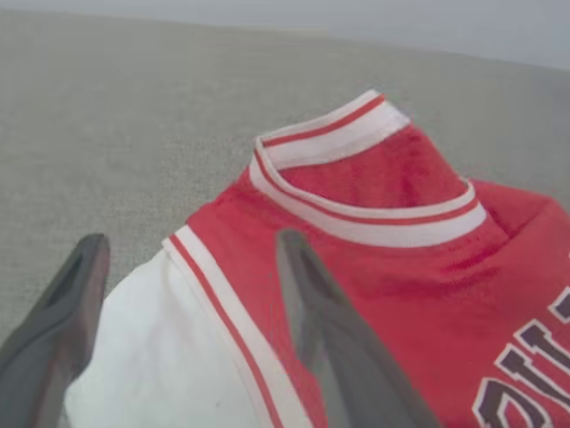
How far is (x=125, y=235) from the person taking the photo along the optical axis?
0.22m

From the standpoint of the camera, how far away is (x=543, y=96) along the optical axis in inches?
17.13

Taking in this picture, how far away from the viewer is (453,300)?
8.20 inches

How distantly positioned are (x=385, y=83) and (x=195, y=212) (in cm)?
22.7

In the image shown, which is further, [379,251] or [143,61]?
[143,61]

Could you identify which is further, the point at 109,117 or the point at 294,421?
the point at 109,117

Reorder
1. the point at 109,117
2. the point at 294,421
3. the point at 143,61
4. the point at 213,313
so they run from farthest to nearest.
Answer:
the point at 143,61, the point at 109,117, the point at 213,313, the point at 294,421

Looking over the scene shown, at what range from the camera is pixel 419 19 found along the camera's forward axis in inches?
24.75

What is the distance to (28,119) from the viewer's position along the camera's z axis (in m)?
0.27

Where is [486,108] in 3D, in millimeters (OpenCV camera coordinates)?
(168, -89, 390)

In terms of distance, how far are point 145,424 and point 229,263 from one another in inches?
3.26

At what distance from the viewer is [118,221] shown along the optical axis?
227 millimetres

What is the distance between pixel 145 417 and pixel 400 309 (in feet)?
0.41

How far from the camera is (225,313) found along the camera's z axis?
0.676 ft

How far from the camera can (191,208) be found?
0.24m

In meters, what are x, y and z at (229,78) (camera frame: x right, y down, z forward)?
(-0.045, -0.110, 0.344)

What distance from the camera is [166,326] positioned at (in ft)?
0.65

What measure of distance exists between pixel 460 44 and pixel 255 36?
385 millimetres

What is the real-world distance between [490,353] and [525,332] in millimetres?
19

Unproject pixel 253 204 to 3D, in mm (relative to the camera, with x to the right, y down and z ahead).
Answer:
(-17, -5, 227)

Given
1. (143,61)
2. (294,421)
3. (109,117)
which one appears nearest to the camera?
(294,421)

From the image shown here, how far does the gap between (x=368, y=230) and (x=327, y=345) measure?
0.14m
